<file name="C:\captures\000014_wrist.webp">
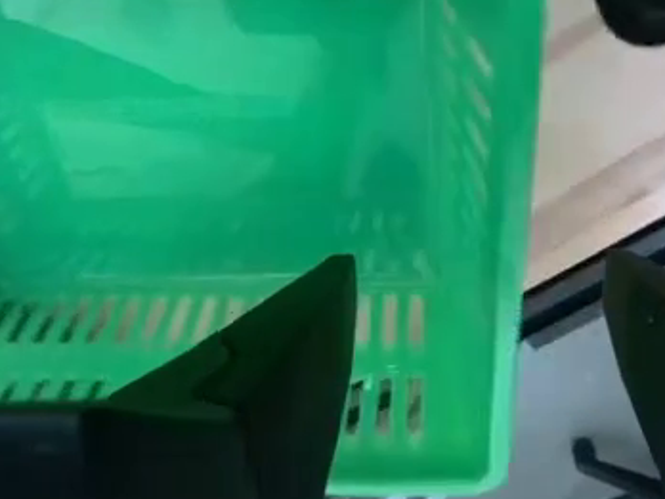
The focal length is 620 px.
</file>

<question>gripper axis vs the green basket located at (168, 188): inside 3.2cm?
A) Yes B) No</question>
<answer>B)</answer>
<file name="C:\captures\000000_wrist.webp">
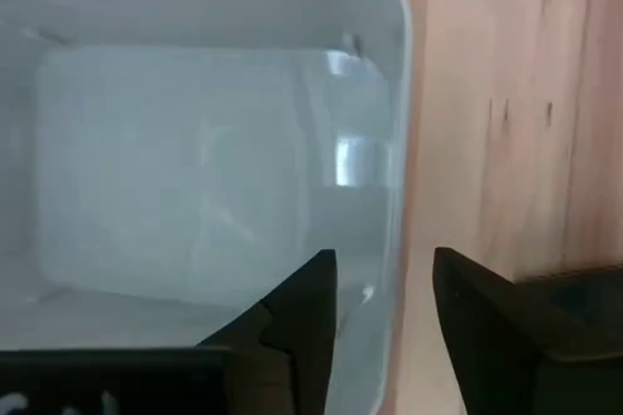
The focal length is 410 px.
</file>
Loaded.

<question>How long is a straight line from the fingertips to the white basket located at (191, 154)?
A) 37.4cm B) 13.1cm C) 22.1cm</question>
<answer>C)</answer>
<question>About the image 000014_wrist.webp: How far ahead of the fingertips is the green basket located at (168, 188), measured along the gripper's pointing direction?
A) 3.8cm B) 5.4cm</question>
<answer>B)</answer>
